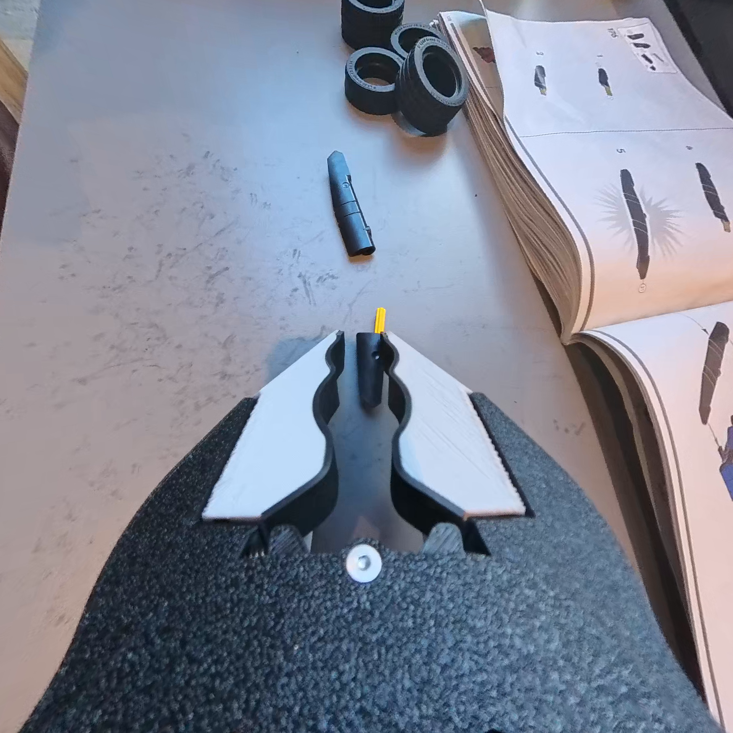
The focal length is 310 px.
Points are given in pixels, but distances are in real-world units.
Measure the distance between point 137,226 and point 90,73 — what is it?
0.122 metres

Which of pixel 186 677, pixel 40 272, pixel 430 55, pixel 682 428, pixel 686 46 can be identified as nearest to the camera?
pixel 186 677

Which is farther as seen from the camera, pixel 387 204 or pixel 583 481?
pixel 387 204

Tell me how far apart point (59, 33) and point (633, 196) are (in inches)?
14.62

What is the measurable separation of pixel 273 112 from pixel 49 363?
195mm

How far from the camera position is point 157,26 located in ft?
0.694

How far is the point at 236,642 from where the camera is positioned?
43 millimetres

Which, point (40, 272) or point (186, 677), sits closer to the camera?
point (186, 677)

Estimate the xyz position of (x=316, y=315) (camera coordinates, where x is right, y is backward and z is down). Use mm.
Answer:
(-27, -165, -27)

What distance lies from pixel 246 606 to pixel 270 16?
13.67 inches

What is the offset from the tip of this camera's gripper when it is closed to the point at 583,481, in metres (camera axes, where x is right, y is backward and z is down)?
(0.109, -0.001, 0.071)

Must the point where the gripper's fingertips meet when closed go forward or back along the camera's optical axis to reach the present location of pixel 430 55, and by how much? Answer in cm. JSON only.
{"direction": "forward", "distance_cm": 3.7}

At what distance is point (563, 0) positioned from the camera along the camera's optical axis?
0.268 metres

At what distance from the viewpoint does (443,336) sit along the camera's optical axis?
0.169 m

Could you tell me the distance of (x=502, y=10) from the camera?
256 mm

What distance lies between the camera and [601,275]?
15.5 cm

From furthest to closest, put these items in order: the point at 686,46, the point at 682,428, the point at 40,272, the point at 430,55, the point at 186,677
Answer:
1. the point at 686,46
2. the point at 430,55
3. the point at 40,272
4. the point at 682,428
5. the point at 186,677

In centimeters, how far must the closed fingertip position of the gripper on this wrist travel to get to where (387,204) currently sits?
9.4

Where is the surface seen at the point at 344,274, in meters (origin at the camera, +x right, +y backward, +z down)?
(-0.012, -0.174, -0.052)

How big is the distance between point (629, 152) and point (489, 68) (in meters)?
0.107

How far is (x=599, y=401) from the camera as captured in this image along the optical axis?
0.167 metres

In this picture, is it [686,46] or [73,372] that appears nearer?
[73,372]

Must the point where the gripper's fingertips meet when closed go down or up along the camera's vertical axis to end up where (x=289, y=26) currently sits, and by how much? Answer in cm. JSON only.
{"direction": "up", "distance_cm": 23.5}

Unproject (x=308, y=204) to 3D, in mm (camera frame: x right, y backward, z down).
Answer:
(-35, -184, -97)

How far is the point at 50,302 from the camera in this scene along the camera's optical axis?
15.2cm

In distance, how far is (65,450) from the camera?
135mm

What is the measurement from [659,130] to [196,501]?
326 millimetres
